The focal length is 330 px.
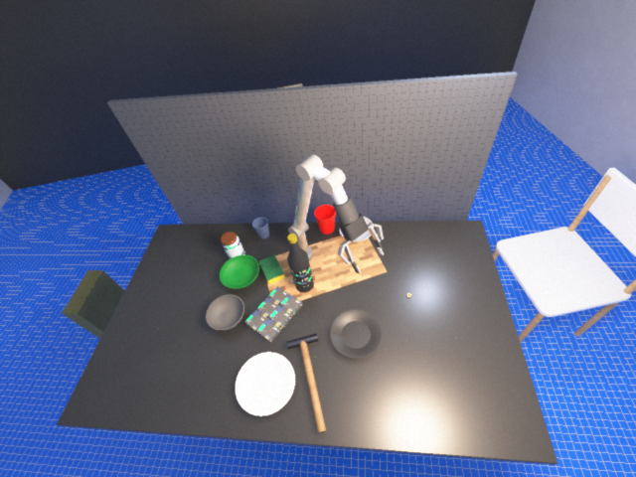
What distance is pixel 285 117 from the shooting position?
4.362 feet

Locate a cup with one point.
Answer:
(325,214)

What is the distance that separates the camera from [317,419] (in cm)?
100.0

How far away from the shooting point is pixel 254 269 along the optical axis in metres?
1.398

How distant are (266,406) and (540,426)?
80.5cm

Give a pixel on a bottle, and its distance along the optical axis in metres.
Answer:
(299, 265), 1.174 metres

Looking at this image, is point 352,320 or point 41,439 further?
point 41,439

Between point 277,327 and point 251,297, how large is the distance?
0.618ft

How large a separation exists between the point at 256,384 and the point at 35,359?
1.894m

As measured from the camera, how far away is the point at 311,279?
1.285m

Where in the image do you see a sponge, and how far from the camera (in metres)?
(271, 269), 1.362 metres

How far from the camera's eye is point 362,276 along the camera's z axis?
133.3cm

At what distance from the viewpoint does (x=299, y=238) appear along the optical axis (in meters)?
1.298

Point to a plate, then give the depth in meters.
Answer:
(264, 384), 1.103 meters

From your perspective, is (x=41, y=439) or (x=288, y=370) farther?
(x=41, y=439)

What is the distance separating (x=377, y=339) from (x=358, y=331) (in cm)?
7.3

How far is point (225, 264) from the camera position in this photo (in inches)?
55.08

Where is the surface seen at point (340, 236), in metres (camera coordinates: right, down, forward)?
(0.100, -0.011, 1.481)

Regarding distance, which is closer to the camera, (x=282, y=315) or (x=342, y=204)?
(x=342, y=204)

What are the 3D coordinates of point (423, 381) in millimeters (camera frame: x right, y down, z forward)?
(339, 456, 1059)

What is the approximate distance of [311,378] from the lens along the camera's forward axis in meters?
1.079
